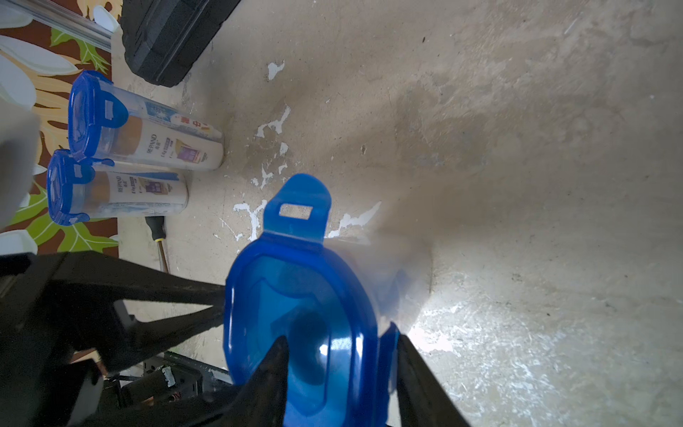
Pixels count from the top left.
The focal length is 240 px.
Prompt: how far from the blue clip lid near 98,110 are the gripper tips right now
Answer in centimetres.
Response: about 31.1 cm

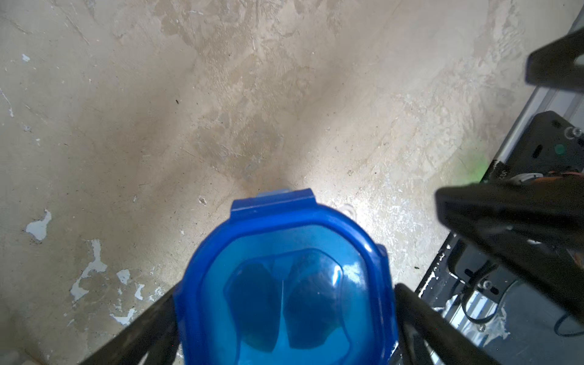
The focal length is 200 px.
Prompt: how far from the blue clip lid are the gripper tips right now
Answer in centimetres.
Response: about 2.1 cm

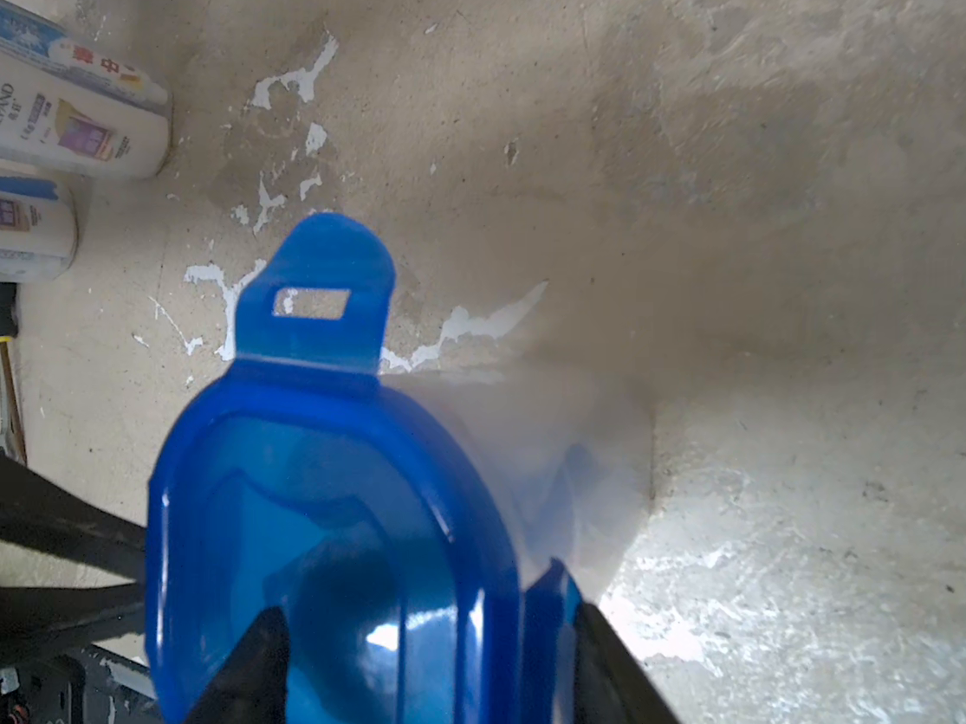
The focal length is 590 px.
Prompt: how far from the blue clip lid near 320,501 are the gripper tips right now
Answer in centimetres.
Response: about 2.7 cm

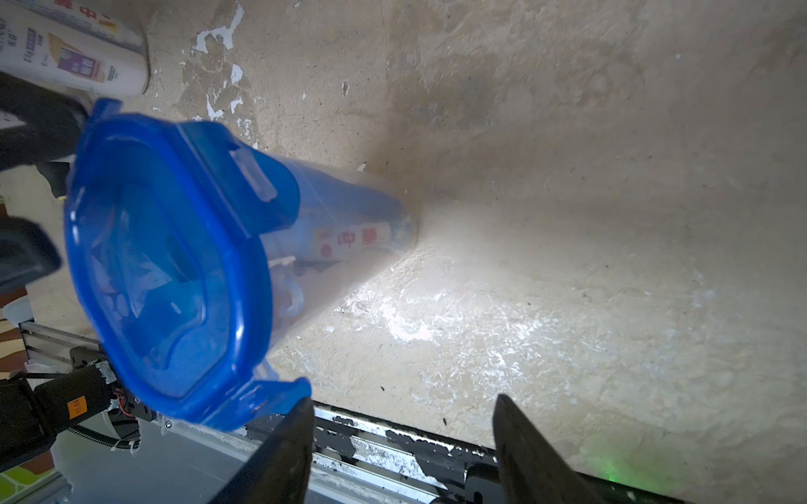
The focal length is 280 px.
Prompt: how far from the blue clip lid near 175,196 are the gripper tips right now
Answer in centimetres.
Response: about 9.0 cm

